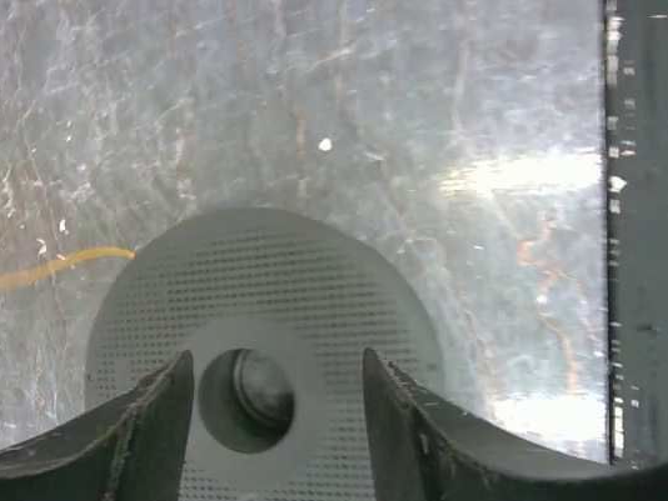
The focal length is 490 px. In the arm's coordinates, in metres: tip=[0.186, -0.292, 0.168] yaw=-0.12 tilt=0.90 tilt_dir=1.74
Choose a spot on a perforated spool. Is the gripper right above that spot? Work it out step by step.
Perforated spool: at (269, 281)
Going straight down, the gripper lands at: (343, 337)
Gap right in the image ≈ -0.036 m
Gap up in the image ≈ 0.027 m
Image right, in the arm's axes = (cos(yaw), sin(yaw)) = (cos(-0.12), sin(-0.12)) = (0.993, -0.120)
Image up, in the arm's axes = (-sin(yaw), cos(yaw)) = (0.120, 0.993)
Move = gap right * image right + gap up * image up = -0.036 * (0.993, -0.120) + 0.027 * (0.120, 0.993) = (-0.033, 0.031) m
Target = tip + move = (0.186, -0.292) + (-0.033, 0.031) = (0.153, -0.261) m
Distance to move = sqrt((-0.033)^2 + 0.031^2) = 0.045 m
Lined up (within 0.02 m)? 0.045 >= 0.02, so no
